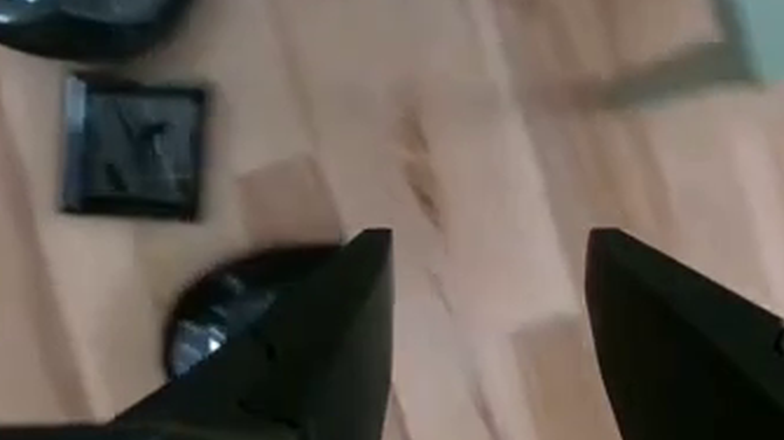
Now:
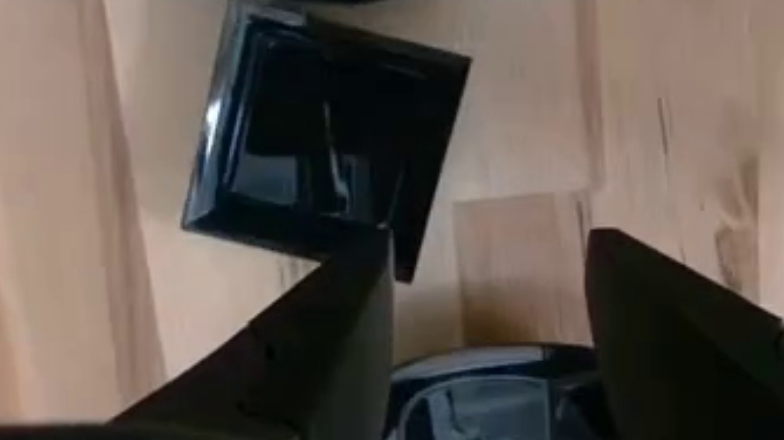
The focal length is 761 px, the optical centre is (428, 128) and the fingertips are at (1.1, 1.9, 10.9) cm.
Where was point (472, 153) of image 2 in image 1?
[234, 143]
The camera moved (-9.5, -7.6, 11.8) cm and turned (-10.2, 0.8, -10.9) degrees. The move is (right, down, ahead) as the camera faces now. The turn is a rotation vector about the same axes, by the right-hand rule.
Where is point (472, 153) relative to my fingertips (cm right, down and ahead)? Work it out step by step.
In image 1: (234, 143)
Lens distortion: small
Corrected for the turn = (234, 143) rotated by (10.2, -0.8, 10.9) degrees = (233, -32)
Parallax in x = 233 - 472 = -239 px
Pixels from centre = 233 - 428 = -195 px
Depth = (focal length × move right - pixels from centre × move ahead) / parallax = (761 × (-9.5) - (-195) × 11.8) / (-239) = (-7229.5 - (-2301)) / (-239) = -4928.5 / (-239) = 20.6 cm
Right of the camera = (x - centre x) × depth / focal length = (472 - 428) × 20.6 / 761 = 1.2 cm
Down from the camera = (y - centre y) × depth / focal length = (153 - 128) × 20.6 / 761 = 0.7 cm
From the fingertips = (right, down, depth) - fingertips = (1.2, 0.7, 20.6) - (1.1, 1.9, 10.9) = (0.1, -1.2, 9.7) cm
If I closed now, would that point be between the fingertips? no
